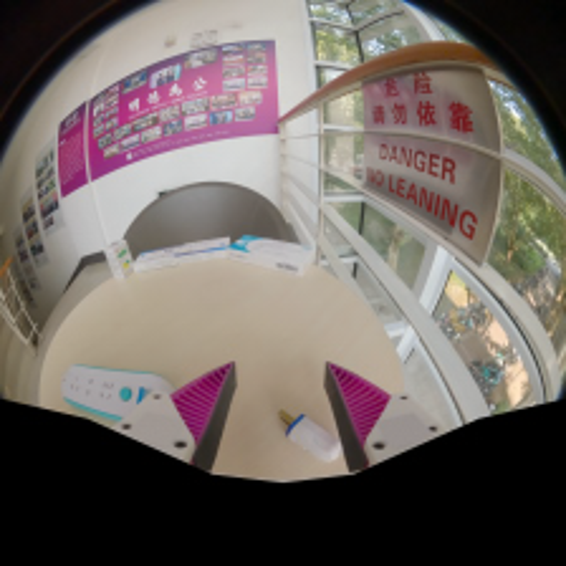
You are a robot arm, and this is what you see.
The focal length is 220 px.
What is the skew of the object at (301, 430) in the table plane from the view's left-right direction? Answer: about 41°
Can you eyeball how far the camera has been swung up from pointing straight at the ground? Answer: about 53°
